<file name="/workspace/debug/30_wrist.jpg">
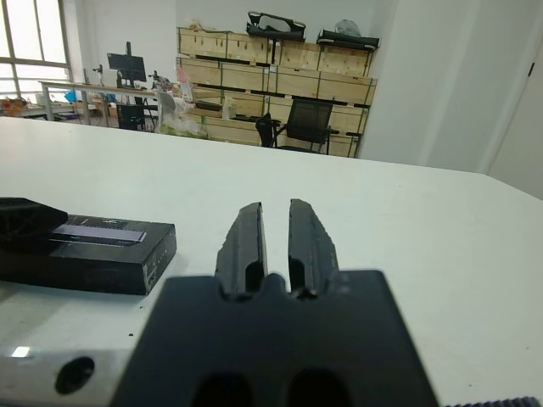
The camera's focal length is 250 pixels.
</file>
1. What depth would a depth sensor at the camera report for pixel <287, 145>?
around 2.50 metres
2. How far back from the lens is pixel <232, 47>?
around 2.53 metres
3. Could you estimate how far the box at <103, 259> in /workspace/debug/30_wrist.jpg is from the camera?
around 0.15 metres
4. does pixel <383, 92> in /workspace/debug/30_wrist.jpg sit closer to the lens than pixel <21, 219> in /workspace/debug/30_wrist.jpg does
no
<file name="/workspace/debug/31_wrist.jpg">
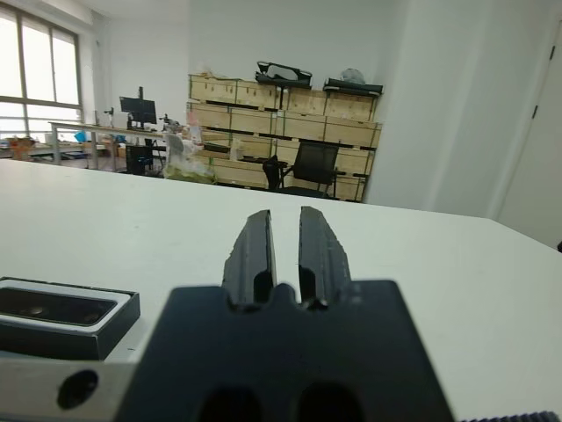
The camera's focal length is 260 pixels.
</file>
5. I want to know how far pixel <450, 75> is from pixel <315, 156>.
around 1.26 metres
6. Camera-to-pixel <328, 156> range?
around 2.41 metres
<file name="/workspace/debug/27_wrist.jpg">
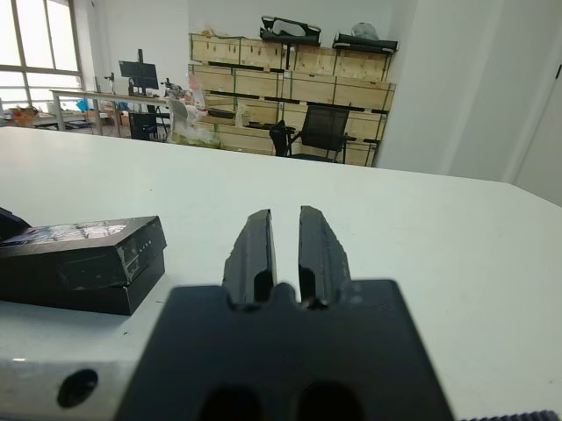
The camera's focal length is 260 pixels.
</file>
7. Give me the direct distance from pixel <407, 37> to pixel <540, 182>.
around 1.53 metres
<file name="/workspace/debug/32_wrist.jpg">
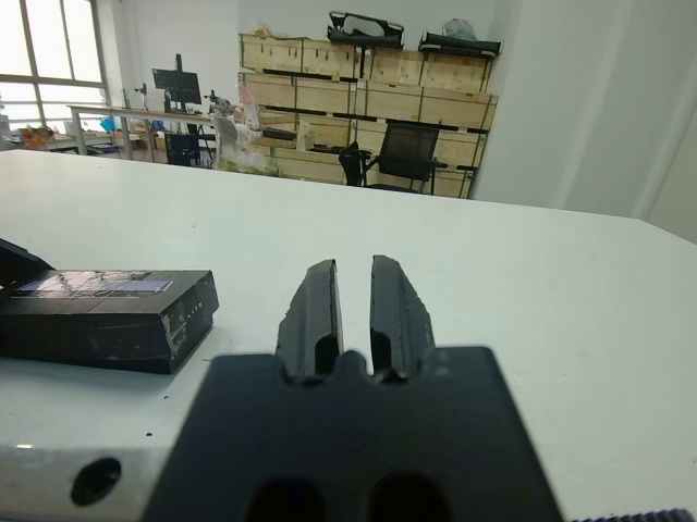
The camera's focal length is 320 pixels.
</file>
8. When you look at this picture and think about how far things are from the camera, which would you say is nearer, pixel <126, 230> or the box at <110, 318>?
the box at <110, 318>
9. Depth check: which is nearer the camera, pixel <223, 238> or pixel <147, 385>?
pixel <147, 385>
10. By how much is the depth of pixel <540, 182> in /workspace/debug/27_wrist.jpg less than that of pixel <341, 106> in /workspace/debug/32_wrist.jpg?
0.65 metres
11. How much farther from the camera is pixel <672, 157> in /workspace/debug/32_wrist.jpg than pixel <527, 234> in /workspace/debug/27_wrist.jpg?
1.64 metres
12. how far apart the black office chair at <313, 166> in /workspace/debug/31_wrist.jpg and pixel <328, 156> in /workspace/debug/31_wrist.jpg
around 0.17 metres
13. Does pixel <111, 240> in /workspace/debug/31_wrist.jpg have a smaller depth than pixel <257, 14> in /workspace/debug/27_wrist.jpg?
yes
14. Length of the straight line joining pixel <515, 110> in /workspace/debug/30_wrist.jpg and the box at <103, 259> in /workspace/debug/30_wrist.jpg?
around 2.92 metres
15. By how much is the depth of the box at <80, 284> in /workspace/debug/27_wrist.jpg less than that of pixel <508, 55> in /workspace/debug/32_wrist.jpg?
1.93 metres
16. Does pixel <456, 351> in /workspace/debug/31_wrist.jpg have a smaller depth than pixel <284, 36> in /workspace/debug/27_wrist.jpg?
yes
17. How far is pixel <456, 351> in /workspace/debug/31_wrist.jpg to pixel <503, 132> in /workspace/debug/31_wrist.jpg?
around 2.67 metres
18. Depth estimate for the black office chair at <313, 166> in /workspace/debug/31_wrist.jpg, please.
around 2.44 metres
